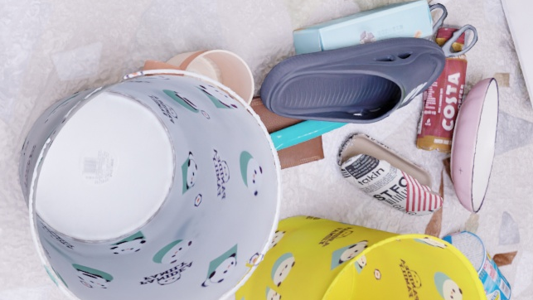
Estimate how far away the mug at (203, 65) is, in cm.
87.7
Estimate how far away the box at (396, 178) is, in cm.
105.3
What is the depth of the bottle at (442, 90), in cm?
107.9
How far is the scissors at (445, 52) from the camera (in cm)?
104.8
